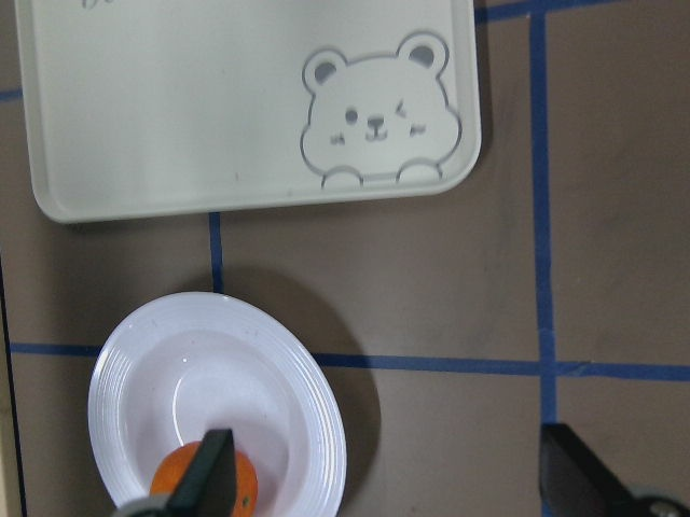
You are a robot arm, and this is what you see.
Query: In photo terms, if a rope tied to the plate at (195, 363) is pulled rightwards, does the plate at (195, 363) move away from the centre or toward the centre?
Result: Toward the centre.
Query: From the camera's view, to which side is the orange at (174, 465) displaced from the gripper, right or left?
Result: Left.
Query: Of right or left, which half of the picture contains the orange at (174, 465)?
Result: Left.
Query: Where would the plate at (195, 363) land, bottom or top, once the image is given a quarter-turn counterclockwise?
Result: Bottom.
